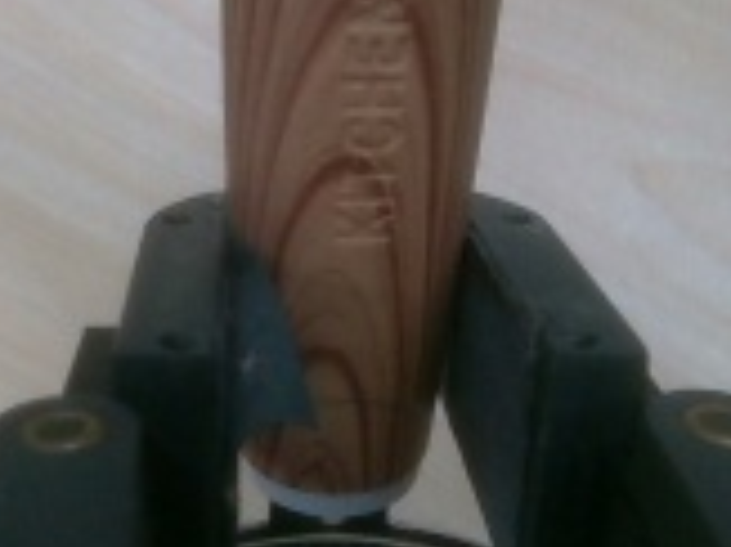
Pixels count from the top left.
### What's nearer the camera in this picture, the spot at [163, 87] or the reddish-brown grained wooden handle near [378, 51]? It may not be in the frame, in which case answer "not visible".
Pretty sure it's the reddish-brown grained wooden handle near [378, 51].

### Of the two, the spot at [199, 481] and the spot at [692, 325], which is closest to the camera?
The spot at [199, 481] is closer.

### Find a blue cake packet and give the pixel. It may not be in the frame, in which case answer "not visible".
not visible

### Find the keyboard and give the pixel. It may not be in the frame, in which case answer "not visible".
not visible

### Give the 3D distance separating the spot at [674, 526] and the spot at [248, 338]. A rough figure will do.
Straight line: 40 mm.

